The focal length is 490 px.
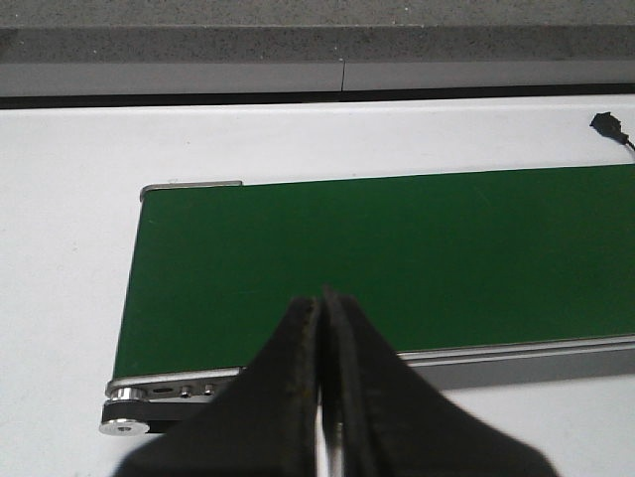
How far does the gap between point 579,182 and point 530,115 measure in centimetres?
18.0

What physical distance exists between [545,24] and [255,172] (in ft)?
1.08

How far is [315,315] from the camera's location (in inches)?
4.21

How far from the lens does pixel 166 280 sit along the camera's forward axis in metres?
0.33

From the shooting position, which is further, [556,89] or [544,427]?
[556,89]

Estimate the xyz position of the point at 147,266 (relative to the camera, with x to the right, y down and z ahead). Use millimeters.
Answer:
(-119, 35, 340)

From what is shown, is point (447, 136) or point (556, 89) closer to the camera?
point (447, 136)

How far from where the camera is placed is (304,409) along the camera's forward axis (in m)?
0.07

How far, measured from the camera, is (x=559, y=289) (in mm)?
336

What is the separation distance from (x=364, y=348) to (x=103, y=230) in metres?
0.40

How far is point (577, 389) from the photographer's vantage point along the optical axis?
0.36 metres

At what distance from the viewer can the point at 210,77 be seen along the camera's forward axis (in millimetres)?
532

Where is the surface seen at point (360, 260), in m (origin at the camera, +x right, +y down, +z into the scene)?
(0.030, 0.032, 0.348)

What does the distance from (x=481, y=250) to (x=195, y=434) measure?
322 mm

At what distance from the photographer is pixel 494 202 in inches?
15.16

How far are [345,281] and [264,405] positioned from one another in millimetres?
269

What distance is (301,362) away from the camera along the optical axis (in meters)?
0.09

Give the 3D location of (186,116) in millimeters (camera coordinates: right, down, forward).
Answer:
(-146, -110, 540)

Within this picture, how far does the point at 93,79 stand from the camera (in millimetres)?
526

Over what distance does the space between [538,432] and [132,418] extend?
0.27m

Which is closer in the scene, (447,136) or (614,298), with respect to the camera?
(614,298)

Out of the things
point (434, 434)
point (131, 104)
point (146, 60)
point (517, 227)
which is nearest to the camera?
point (434, 434)

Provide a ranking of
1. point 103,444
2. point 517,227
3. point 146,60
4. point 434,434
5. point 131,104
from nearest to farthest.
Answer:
point 434,434 → point 103,444 → point 517,227 → point 146,60 → point 131,104
